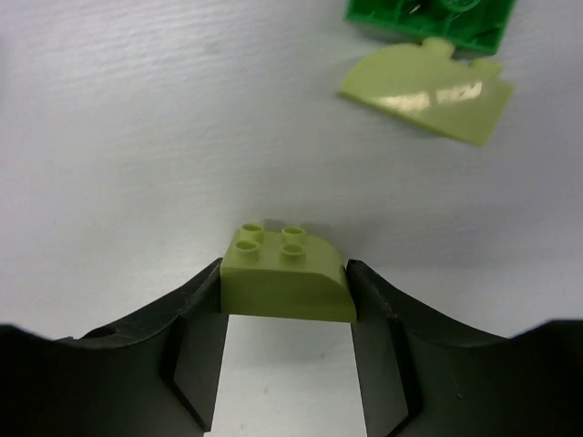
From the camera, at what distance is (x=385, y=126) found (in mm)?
136

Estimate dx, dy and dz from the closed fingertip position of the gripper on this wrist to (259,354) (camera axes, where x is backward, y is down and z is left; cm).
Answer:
(-2.3, 4.5, 1.4)

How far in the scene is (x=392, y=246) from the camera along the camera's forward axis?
15.2cm

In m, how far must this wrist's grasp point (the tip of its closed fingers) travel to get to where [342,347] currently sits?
0.052

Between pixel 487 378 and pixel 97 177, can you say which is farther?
pixel 97 177

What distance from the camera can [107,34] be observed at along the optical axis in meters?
0.130

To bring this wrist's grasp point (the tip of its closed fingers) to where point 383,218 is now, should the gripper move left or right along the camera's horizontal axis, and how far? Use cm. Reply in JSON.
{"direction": "right", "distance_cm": 3.9}

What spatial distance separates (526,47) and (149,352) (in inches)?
5.93

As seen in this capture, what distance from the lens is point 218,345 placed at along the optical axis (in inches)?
4.81

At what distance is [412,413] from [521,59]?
0.126 m

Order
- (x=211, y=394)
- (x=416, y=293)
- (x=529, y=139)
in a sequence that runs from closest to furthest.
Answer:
(x=211, y=394), (x=529, y=139), (x=416, y=293)

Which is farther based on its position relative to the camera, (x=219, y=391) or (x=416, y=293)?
(x=219, y=391)

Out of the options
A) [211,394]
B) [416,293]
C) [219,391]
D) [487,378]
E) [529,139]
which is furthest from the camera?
[219,391]

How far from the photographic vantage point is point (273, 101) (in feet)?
0.443

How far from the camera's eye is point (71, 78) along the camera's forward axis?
0.445 ft

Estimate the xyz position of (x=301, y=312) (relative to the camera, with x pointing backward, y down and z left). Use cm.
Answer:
(-12.4, 3.3, -0.4)

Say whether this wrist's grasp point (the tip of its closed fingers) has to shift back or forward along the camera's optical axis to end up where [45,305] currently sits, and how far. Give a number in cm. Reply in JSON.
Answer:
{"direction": "forward", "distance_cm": 2.0}

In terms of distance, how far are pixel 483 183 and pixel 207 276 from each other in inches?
4.40

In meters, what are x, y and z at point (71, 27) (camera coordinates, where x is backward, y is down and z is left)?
(-0.130, -0.069, 0.079)

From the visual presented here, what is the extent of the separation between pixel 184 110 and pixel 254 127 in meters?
0.028

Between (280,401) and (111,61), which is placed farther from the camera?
(280,401)

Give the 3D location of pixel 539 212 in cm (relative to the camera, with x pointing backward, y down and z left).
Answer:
(-14.4, -0.2, -10.2)

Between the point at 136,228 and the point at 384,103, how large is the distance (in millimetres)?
113

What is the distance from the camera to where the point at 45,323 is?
0.566ft

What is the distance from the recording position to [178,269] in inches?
6.29

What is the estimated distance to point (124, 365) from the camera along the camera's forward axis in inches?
2.23

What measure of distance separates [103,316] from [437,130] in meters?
0.164
